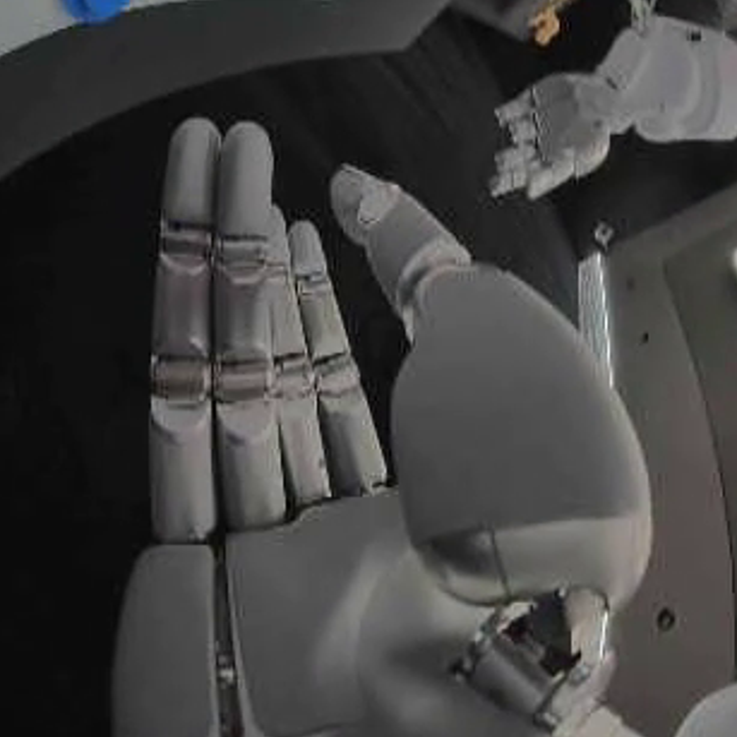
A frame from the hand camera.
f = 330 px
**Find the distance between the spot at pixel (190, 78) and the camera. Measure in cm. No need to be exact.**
The depth is 26cm.

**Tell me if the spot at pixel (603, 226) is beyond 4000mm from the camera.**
no

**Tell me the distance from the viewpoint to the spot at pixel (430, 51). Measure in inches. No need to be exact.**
51in.

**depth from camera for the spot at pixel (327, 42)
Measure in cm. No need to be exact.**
That's 39cm.

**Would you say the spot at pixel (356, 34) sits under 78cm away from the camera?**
yes

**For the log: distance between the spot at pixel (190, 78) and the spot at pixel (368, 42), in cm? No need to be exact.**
37cm

